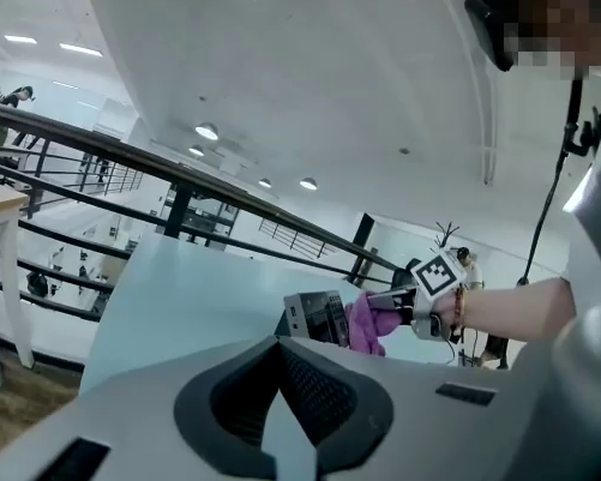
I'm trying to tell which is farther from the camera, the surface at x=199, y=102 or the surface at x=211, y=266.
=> the surface at x=199, y=102
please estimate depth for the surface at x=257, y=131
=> 4.03 m
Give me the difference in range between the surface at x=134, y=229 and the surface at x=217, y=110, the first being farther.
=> 0.74 m
